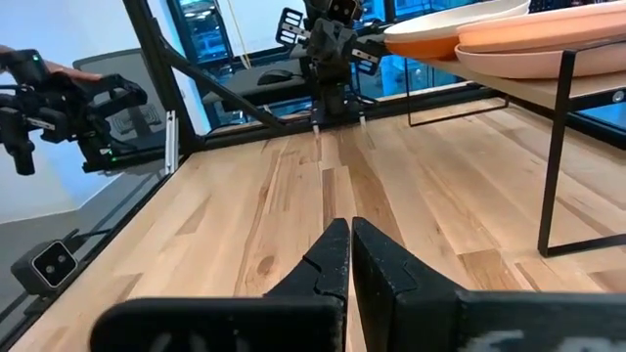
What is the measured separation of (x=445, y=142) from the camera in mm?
548

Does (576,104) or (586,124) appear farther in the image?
(586,124)

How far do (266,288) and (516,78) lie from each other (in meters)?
0.307

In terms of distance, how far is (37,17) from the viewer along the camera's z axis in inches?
82.39

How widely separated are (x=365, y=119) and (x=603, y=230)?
50.1cm

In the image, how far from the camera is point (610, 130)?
1.470 ft

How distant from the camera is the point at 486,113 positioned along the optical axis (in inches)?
24.72

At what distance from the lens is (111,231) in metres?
0.491

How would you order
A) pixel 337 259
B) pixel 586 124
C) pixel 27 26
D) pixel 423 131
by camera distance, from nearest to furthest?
pixel 337 259 → pixel 586 124 → pixel 423 131 → pixel 27 26

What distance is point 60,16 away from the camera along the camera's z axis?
7.207 ft

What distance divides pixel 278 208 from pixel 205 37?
328.8 centimetres

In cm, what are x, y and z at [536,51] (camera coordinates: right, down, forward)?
(16.9, -9.9, 24.5)

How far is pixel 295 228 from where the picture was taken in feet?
1.333

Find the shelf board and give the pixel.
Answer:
(577,87)

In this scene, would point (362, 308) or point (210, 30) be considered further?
point (210, 30)

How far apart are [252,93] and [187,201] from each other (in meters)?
0.588

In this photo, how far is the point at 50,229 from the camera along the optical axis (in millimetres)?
2475

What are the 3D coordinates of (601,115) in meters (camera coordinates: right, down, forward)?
(0.425, -0.094, 0.475)
